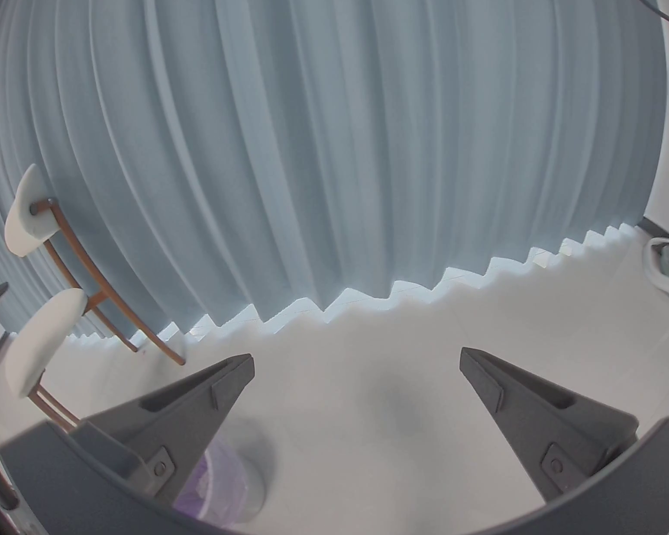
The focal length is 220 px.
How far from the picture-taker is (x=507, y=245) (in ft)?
2.097

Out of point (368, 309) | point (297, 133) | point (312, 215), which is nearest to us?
point (297, 133)

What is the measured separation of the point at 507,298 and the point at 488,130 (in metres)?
0.506

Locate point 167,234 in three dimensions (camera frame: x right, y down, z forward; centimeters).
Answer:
(-48.0, -8.5, 56.8)

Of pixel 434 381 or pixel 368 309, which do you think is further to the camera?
pixel 368 309

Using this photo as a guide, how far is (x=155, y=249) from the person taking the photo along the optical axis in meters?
0.643

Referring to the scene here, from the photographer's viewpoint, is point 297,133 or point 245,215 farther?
point 245,215

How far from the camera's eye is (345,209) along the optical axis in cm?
59.4

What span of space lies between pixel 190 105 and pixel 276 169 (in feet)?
0.845

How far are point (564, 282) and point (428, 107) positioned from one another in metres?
0.739

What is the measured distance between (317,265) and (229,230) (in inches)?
10.49

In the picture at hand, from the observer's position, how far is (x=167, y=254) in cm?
58.6

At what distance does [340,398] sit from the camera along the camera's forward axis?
1.770 ft

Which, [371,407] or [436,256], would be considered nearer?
[371,407]

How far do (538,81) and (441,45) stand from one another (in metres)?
0.276

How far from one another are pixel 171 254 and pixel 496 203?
961 mm

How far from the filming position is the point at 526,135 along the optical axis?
1.304 ft

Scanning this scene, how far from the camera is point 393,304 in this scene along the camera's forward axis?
2.365 ft

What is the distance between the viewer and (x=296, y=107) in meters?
0.424

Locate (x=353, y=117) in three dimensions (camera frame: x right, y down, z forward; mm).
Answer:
(35, -315, 416)

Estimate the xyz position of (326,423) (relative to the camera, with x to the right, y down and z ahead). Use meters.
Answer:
(-0.028, 0.381, 0.497)

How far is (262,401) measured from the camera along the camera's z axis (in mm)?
579

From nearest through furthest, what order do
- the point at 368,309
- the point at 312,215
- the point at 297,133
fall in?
the point at 297,133
the point at 312,215
the point at 368,309
